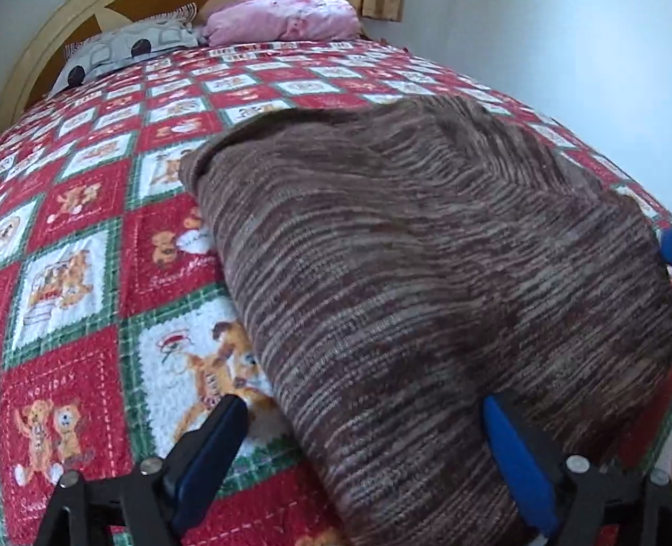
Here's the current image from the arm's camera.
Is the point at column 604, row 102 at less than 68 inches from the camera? yes
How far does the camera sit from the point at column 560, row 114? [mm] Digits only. 1157
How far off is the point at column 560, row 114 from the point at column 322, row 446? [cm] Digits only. 172.4
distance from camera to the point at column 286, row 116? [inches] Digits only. 7.8
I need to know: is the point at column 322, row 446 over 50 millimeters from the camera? yes
